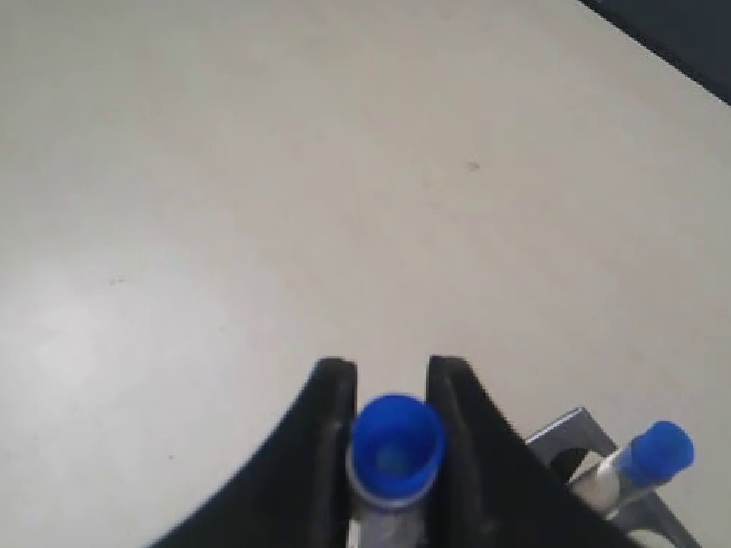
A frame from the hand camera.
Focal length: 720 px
Question: In this picture, how far from the camera is the held tube at (x=395, y=451), in cm? Leave out the unit.
Answer: 10.8

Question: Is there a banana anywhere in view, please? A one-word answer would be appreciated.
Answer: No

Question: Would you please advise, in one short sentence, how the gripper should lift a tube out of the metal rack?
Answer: Grip it gently but firmly and lift it straight out along its length so that it doesn't catch on the rack.

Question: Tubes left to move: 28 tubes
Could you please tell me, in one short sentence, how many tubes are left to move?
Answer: There are 28 tubes left to move.

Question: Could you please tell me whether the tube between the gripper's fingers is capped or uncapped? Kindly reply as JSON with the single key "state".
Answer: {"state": "capped"}

